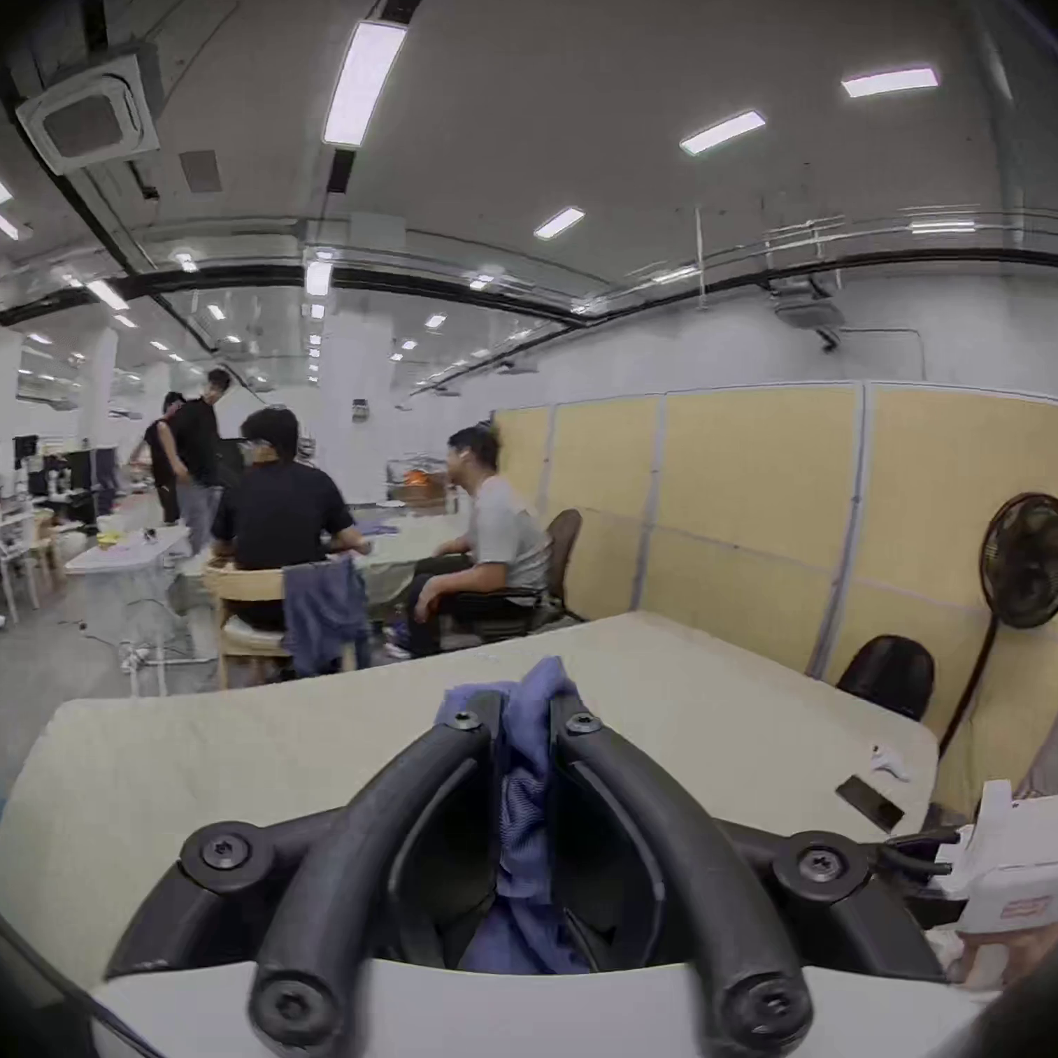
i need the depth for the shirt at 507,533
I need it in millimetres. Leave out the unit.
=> 1461
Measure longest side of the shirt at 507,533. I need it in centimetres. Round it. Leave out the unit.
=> 45
